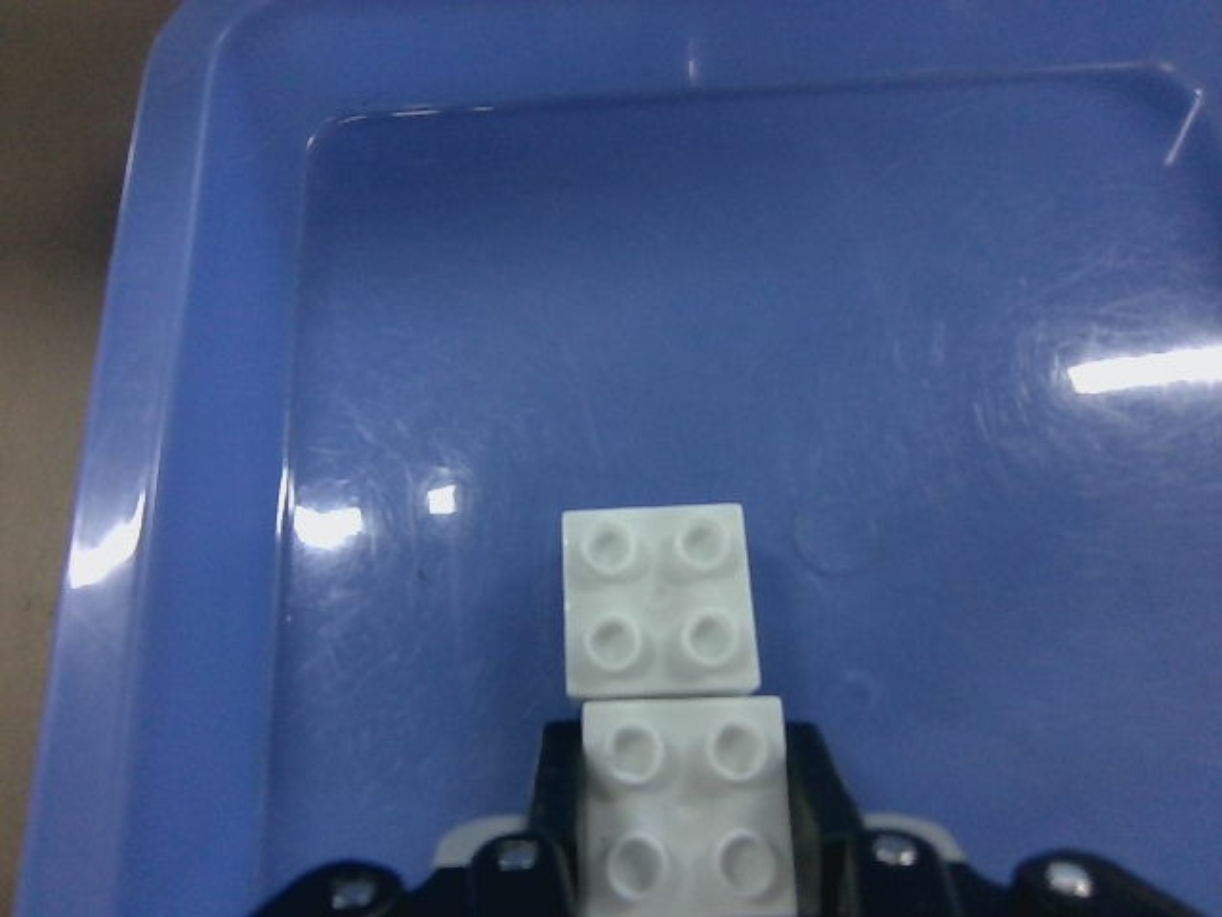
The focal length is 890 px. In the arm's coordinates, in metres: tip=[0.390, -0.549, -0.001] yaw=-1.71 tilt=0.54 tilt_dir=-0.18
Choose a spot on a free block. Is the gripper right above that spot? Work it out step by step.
Free block: pixel (659, 598)
Going straight down, the gripper lands at: (680, 778)
Error right in the image ≈ -0.003 m
Error up in the image ≈ 0.027 m
Image right, in the arm's axes = (cos(yaw), sin(yaw)) = (cos(-1.71), sin(-1.71)) = (-0.139, -0.990)
Image up, in the arm's axes = (-sin(yaw), cos(yaw)) = (0.990, -0.139)
Move = error right × image right + error up × image up = -0.003 × (-0.139, -0.990) + 0.027 × (0.990, -0.139) = (0.027, -0.001) m
Goal = tip + move = (0.390, -0.549) + (0.027, -0.001) = (0.417, -0.550) m
Length of the move = √(0.027² + (-0.001)²) = 0.027 m
Lined up (within 0.02 m)? 0.027 ≥ 0.02, so no
